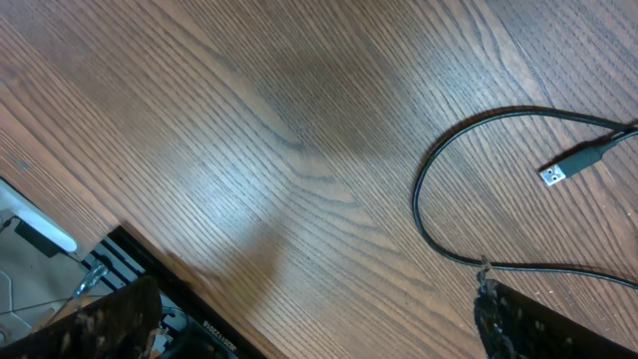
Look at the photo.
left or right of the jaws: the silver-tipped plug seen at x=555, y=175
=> right
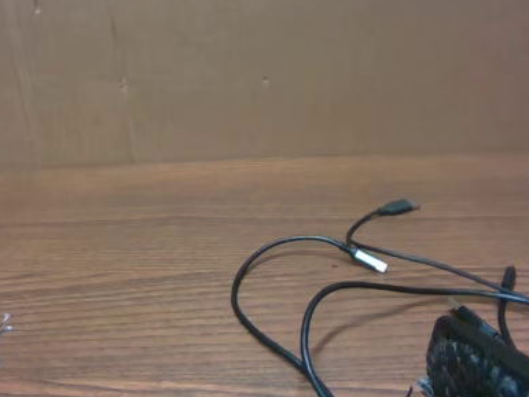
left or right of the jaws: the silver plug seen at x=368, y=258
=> right
